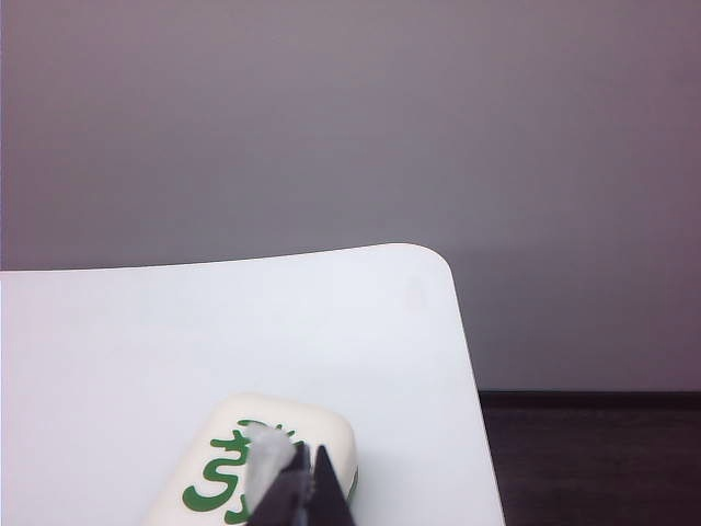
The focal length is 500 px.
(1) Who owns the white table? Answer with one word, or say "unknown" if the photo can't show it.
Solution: Unknown
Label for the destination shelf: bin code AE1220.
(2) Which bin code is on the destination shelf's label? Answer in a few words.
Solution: Bin code AE1220
(3) From where the camera sits, does the spot at <544, 91> lie nearer than the foam mahjong near <225, 472>?
Solution: No.
(4) Given 60 cm, is the spot at <652, 254> nearer the camera than that?
Solution: No.
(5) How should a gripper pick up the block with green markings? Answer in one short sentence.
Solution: Grip it gently by two opposite sides and lift it straight up.
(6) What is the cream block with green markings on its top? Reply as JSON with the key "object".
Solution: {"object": "mahjong tile"}
